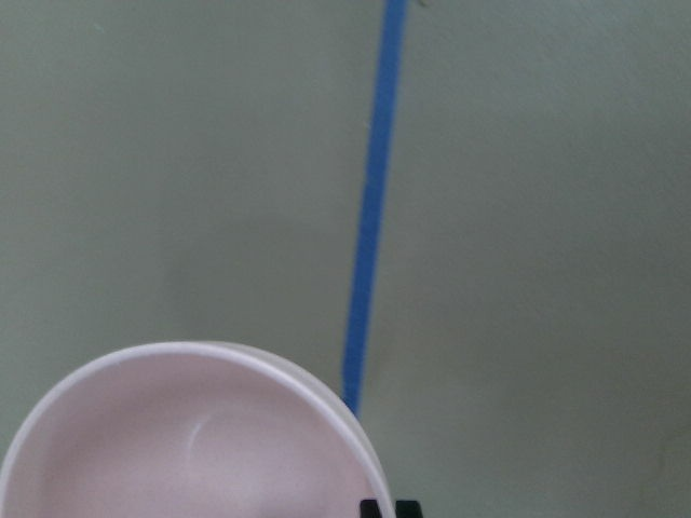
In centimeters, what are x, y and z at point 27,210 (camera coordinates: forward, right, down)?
(26.7, -17.1, -2.5)

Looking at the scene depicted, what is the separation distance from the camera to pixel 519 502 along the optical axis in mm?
214

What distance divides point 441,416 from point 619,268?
0.316 feet

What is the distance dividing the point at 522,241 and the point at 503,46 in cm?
8.1

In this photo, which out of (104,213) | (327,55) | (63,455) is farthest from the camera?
(104,213)

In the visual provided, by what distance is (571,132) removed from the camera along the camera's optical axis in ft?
0.661

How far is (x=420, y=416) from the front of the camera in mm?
222

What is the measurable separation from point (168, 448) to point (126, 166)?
13.9cm

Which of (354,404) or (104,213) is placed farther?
(104,213)

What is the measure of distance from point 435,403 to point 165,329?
0.137 meters

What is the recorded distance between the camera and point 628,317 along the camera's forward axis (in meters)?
0.200

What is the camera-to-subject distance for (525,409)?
8.30 inches

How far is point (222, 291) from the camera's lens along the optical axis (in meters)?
0.242

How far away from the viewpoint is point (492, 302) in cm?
21.2

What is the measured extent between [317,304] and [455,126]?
0.100m

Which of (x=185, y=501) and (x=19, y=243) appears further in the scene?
(x=19, y=243)

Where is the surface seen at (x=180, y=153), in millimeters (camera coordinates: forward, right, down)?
(243, -81, -51)

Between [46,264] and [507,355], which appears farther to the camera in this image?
[46,264]

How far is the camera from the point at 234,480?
0.201 metres

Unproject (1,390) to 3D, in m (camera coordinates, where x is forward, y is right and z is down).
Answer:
(0.278, -0.193, 0.075)

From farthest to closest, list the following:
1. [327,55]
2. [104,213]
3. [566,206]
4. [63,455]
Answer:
[104,213] → [327,55] → [566,206] → [63,455]

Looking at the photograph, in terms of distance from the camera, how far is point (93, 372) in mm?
182

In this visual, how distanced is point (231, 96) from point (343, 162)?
0.209 feet
